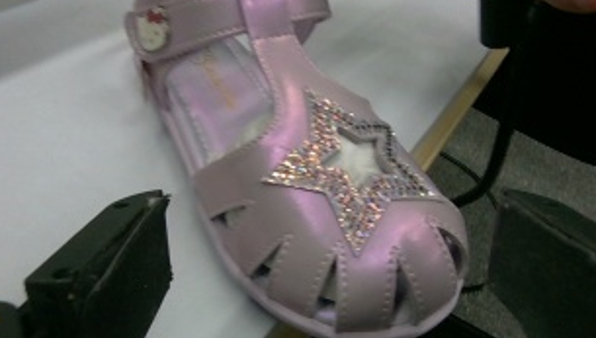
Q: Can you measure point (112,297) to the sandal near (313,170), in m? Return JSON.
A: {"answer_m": 0.068}
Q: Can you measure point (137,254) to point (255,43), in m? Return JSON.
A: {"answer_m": 0.083}
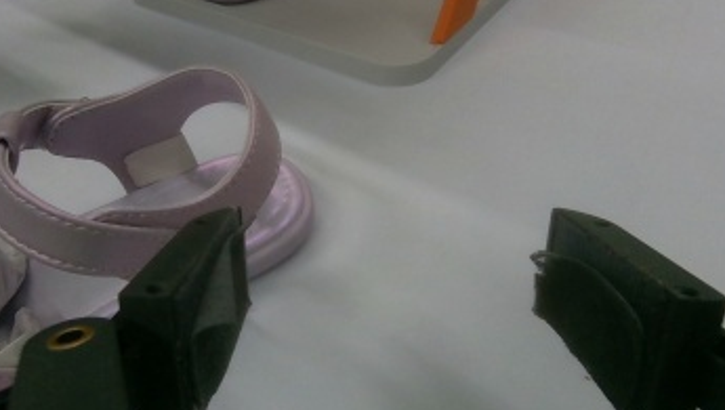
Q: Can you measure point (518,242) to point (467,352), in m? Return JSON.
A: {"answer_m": 0.048}
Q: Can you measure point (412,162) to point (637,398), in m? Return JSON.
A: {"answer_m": 0.136}
